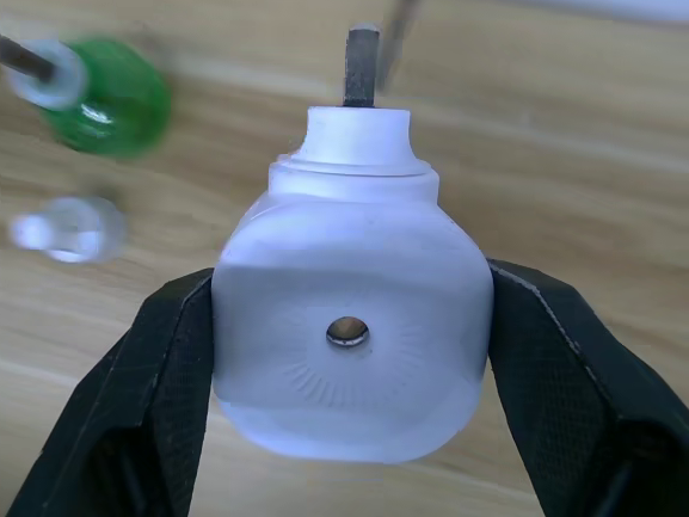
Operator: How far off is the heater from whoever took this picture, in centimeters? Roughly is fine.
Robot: Around 9 cm.
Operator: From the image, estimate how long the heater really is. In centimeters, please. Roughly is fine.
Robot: close to 9 cm
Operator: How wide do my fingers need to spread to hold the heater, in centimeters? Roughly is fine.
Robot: Something like 5 cm.
